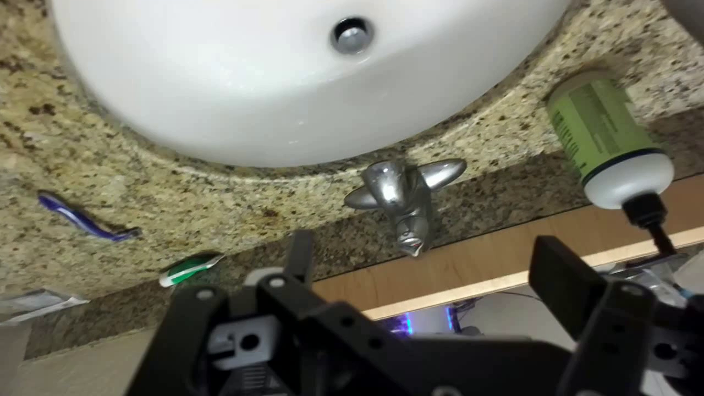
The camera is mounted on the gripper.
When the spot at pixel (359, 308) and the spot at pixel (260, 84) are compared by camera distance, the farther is the spot at pixel (359, 308).
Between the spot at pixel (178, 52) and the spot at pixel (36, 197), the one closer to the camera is the spot at pixel (178, 52).
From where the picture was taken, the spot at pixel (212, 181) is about 18.3 inches away.
